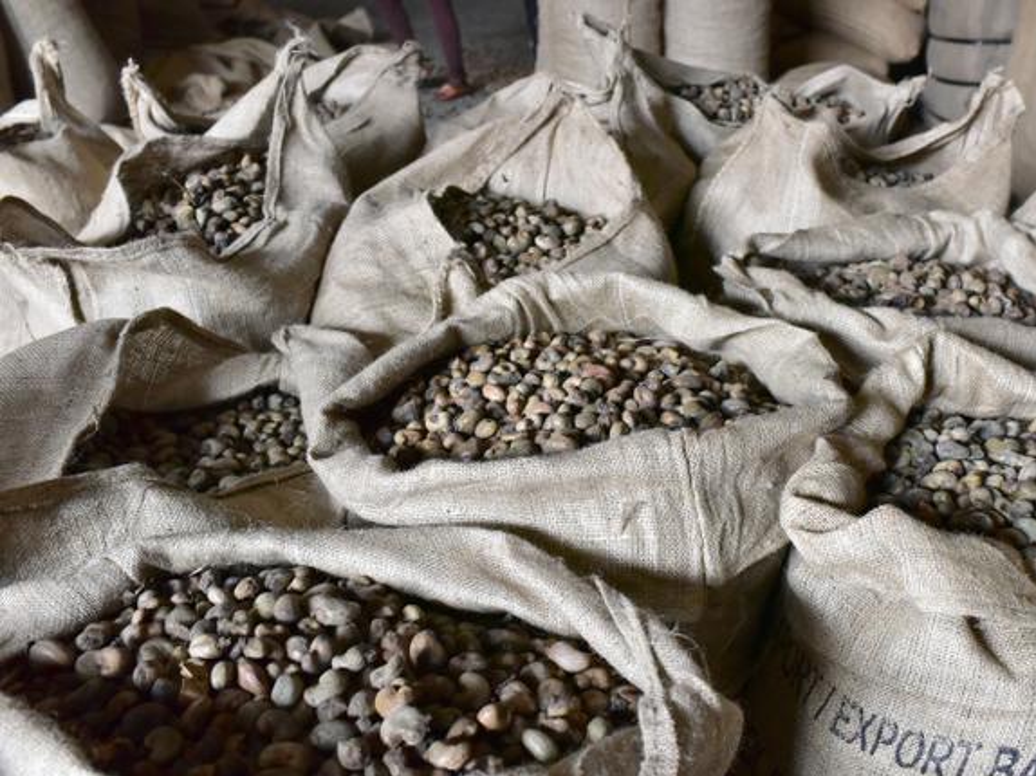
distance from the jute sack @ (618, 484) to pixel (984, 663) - 0.41 metres
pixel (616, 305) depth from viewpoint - 1.86 metres
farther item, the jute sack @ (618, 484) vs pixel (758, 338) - pixel (758, 338)
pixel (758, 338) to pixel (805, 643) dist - 0.40 metres
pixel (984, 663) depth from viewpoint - 1.46 metres
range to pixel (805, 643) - 1.59 metres
